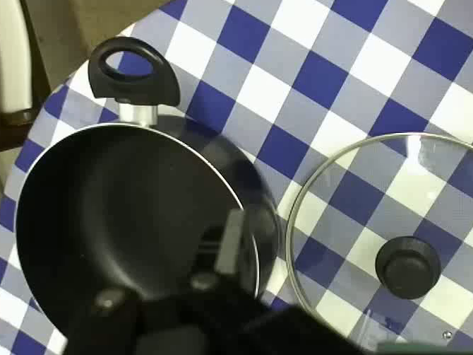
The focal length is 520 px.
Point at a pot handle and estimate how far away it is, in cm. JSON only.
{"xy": [151, 89], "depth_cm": 44.9}
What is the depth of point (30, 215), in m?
0.504
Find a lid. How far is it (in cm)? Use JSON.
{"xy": [415, 214], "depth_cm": 50.5}
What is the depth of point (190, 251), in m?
0.578
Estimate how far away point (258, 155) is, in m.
0.533
